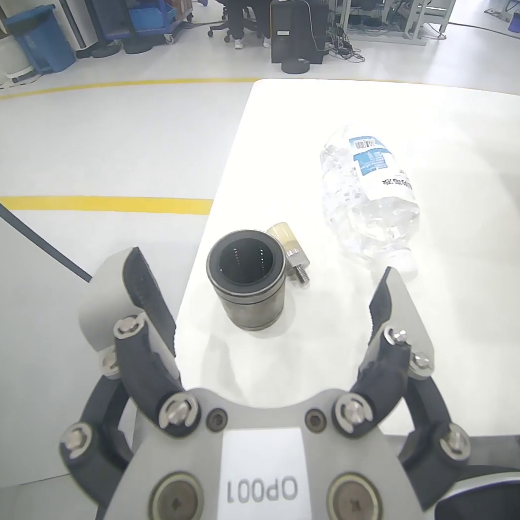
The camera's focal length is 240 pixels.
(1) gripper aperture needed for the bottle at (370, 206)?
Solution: 8.6 cm.
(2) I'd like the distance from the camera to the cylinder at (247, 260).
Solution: 17.1 cm.
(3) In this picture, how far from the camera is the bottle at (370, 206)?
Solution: 20.7 cm.
